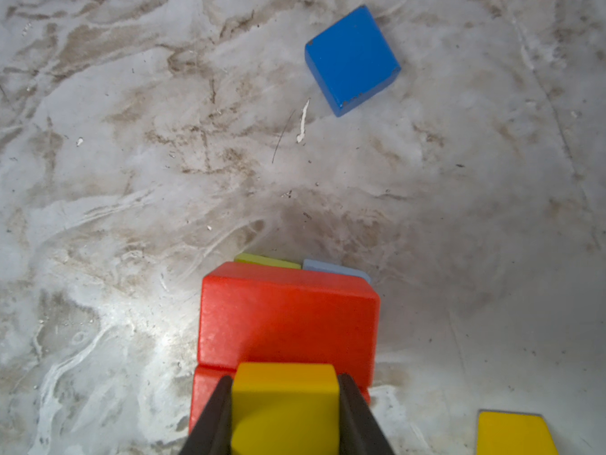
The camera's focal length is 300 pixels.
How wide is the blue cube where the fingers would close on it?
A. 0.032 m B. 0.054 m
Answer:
A
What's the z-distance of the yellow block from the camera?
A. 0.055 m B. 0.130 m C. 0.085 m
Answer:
B
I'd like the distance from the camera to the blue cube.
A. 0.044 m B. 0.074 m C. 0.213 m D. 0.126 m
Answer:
D
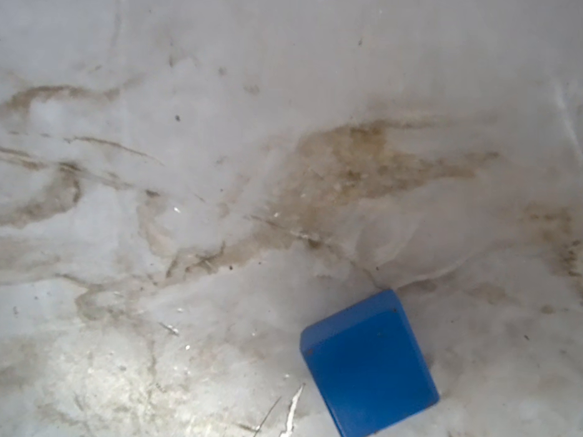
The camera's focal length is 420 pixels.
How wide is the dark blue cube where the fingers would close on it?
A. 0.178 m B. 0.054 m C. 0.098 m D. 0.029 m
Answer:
D
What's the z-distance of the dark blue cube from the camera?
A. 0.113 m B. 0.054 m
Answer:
A
